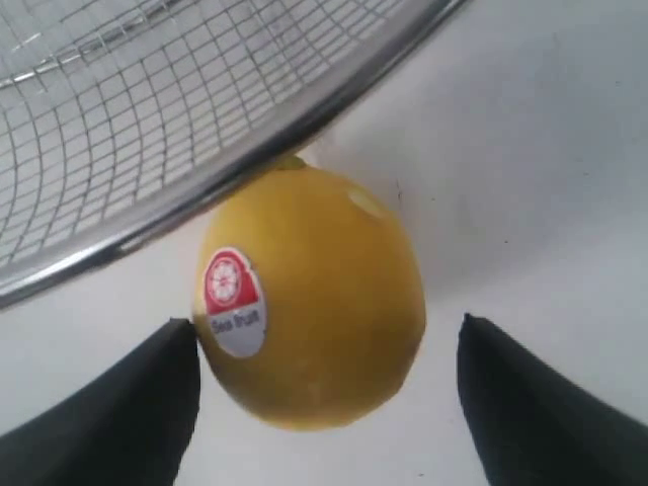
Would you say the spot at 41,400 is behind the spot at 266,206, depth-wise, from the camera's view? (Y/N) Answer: Y
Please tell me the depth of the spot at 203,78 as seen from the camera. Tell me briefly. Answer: That's 5.7 inches.
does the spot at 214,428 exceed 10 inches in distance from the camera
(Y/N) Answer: N
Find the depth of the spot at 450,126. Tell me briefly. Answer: It's about 6.1 inches away.
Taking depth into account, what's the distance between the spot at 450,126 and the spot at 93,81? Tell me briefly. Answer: The distance is about 4.1 inches.
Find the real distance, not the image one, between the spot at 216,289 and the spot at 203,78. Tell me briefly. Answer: Close to 2.6 inches.
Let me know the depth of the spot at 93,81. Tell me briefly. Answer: 5.5 inches, roughly.
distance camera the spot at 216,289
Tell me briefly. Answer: Somewhere near 4.2 inches.
